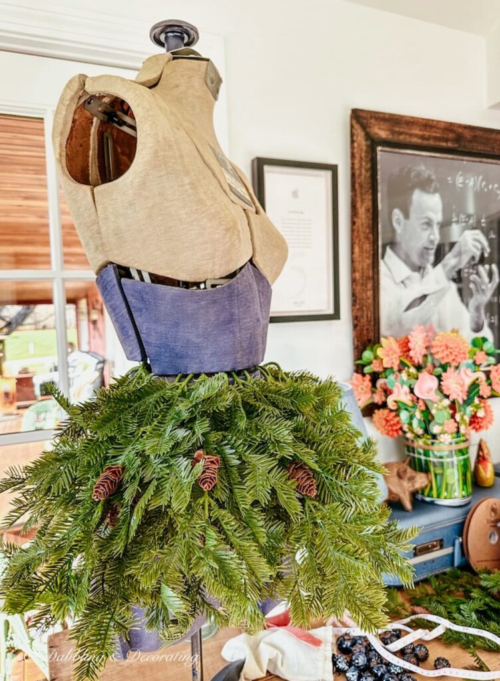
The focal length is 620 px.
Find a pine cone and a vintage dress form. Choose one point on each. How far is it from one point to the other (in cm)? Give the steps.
Pine cone: pixel (206, 470), depth ≈ 67.1 cm
Vintage dress form: pixel (168, 230), depth ≈ 77.0 cm
Offset across the image ≈ 28.2 cm
Depth offset = 77.0 − 67.1 = 9.9 cm
Distance = √(offset across the image² + depth offset²) = √(28.2² + 9.9²) = 29.9 cm
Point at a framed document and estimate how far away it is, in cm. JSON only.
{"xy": [303, 235], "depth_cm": 154.4}
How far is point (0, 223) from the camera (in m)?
1.31
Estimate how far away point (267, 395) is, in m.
0.77
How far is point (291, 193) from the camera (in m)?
1.51
